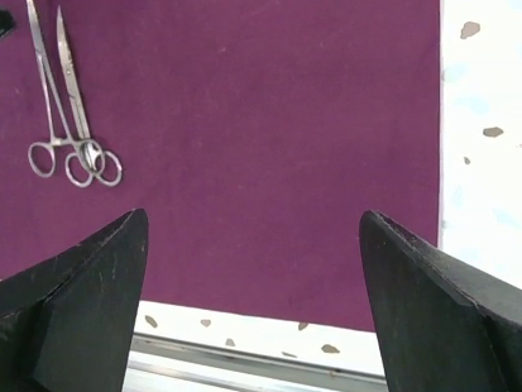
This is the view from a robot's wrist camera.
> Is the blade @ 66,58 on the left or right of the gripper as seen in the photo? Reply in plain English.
Left, as far as I can tell.
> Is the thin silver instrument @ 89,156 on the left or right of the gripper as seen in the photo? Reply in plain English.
Left, as far as I can tell.
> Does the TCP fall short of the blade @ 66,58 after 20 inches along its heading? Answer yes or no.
no
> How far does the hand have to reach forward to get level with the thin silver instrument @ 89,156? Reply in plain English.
Approximately 6.4 inches.
